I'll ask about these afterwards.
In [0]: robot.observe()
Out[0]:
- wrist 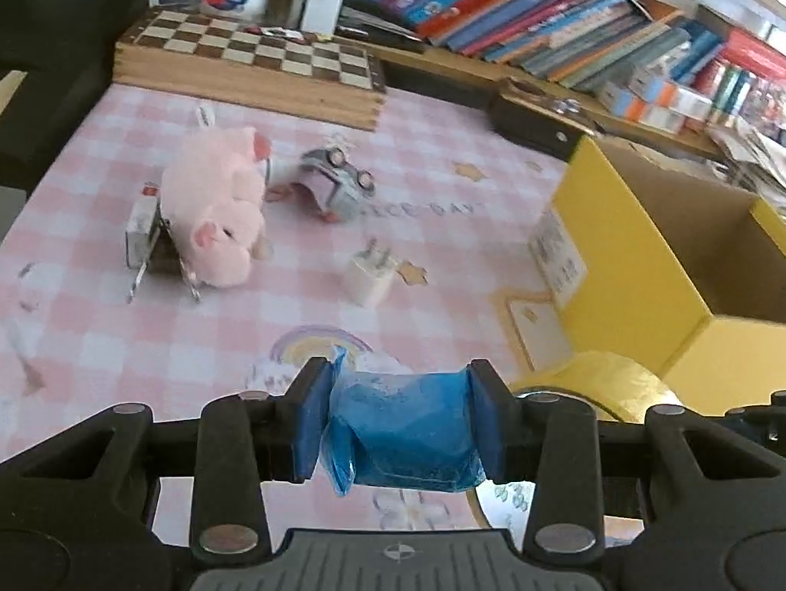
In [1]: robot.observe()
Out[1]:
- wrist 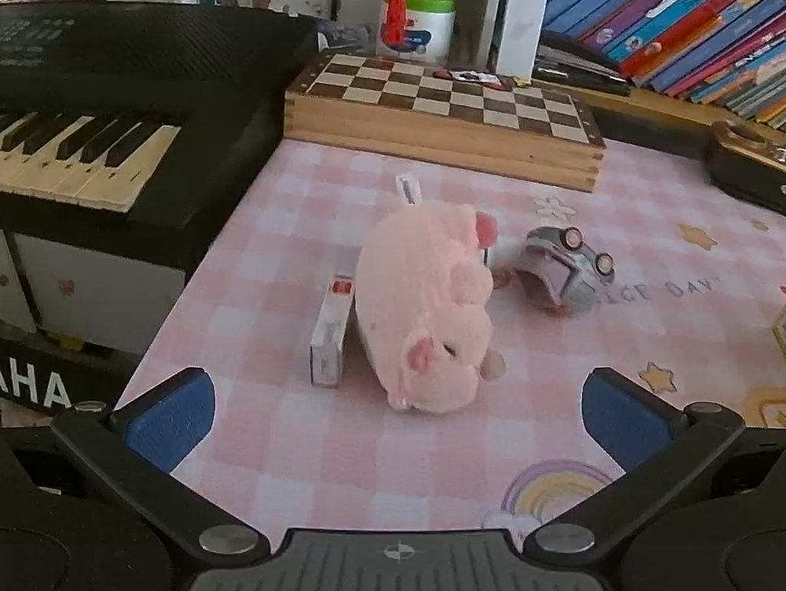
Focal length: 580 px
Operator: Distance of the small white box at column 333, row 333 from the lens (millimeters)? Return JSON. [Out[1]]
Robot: {"estimate_mm": 279}
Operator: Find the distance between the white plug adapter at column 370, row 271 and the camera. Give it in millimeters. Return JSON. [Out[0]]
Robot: {"estimate_mm": 373}
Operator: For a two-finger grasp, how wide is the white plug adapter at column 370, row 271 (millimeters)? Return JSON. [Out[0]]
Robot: {"estimate_mm": 32}
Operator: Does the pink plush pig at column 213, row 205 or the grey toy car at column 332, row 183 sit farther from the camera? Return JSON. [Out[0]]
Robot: {"estimate": "grey toy car"}
